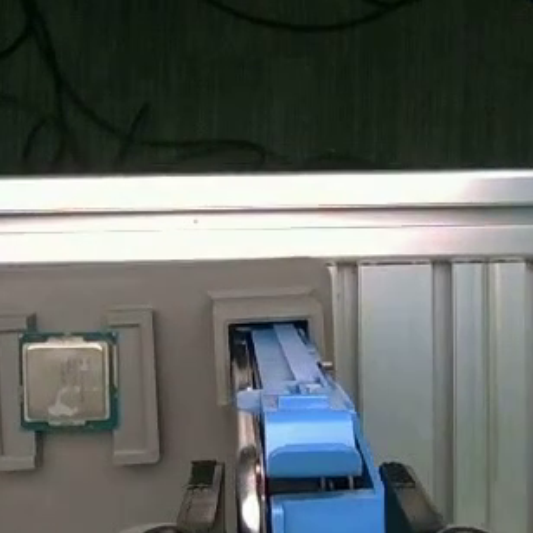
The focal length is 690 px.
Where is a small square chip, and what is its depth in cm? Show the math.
Location: (68, 369)
Opposite edges: (69, 334), (69, 430)
Span in the image = 430 − 334 = 96 px
True span ≈ 3.7 cm
Distance = focal length × true span ÷ span in the image = 690 × 3.7 ÷ 96 = 26.6 cm
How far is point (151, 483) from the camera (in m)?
0.27
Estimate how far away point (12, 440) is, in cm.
26.2
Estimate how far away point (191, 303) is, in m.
0.27
